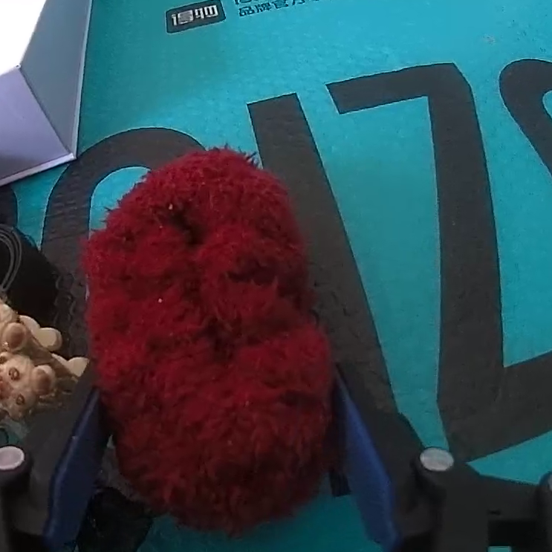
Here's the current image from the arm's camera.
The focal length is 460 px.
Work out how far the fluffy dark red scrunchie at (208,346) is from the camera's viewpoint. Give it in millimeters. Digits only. 104
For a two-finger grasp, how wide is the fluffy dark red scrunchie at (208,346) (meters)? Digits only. 0.054
